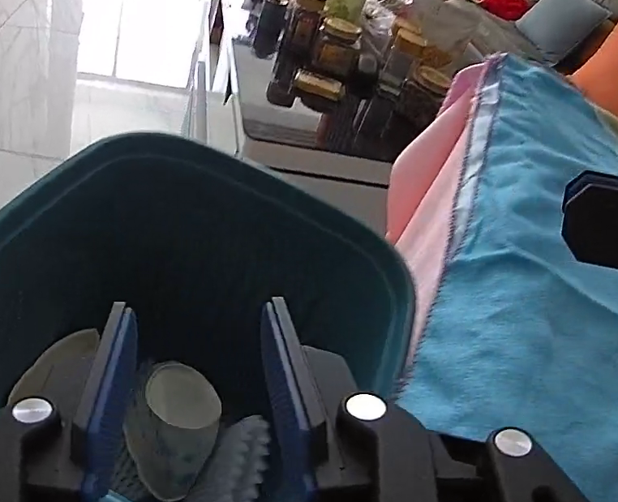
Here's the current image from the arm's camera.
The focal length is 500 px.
(1) What's the camera depth reading for the teal trash bin at (47, 233)? Use millimetres. A rough figure will do. Format: JSON
Solution: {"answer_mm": 218}
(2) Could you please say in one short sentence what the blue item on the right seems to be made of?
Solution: It seems to be made of fabric.
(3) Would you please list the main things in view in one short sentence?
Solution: There is a dark teal bin with a few items inside, a gripper, blue and pink cloth, jars on a counter or table, and some cushions.
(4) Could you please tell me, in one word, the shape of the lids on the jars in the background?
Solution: Round
